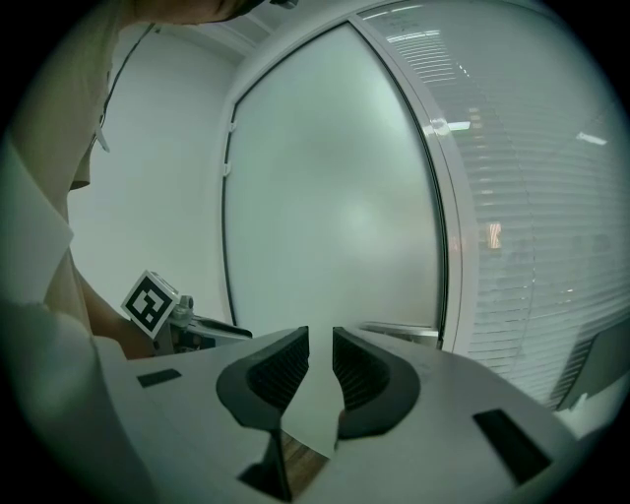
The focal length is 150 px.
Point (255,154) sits 560 mm from the camera.
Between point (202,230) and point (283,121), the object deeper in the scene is point (202,230).
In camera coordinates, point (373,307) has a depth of 327 mm.
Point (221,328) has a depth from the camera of 224 mm.
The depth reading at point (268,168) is 508 mm.
